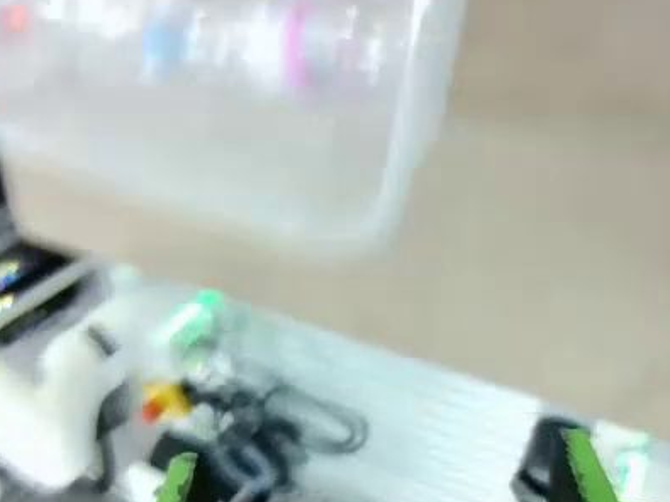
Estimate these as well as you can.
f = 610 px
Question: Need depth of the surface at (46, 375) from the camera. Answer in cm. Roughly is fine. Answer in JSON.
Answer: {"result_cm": 77}

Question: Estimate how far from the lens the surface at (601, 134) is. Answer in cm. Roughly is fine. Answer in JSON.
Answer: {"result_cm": 44}

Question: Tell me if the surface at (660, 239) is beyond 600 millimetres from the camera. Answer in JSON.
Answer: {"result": false}

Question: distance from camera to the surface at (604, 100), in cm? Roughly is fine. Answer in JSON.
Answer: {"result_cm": 43}

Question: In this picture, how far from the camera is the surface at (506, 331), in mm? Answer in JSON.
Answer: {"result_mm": 557}

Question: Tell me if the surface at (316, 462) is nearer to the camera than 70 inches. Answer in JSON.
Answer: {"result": true}

